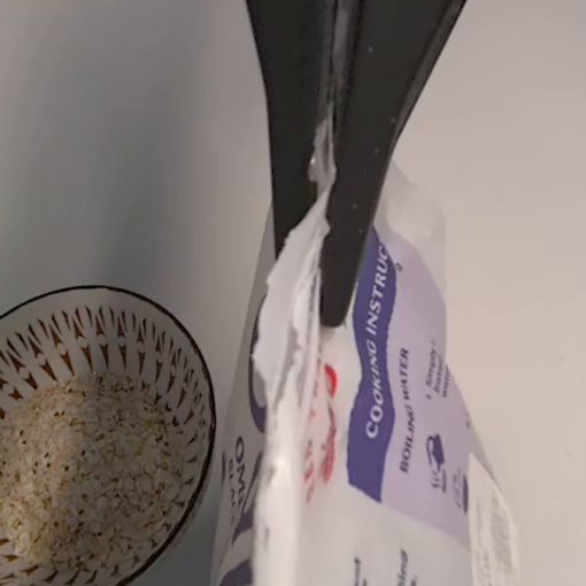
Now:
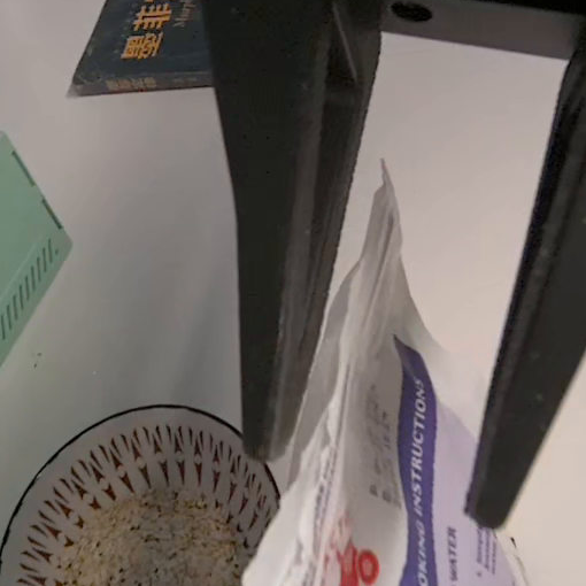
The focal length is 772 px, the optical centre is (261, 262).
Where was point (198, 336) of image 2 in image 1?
[117, 223]
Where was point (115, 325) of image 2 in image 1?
[29, 218]
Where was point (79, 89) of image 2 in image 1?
out of view
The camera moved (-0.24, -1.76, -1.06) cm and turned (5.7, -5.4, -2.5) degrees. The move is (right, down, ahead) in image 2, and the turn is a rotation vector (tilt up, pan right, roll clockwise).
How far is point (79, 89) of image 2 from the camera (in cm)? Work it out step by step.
Match in image 1: out of view, so can't triangulate
Depth by eye: about 53.7 cm
